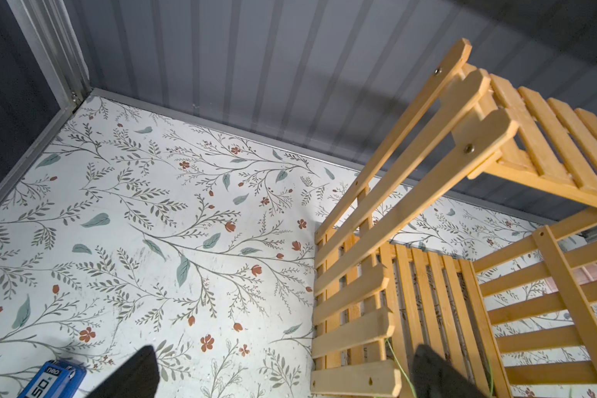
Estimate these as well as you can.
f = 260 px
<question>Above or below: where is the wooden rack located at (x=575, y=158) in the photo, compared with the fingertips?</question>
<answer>Above.</answer>
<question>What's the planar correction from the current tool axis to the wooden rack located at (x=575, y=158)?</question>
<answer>Right by 8 inches / up by 2 inches.</answer>
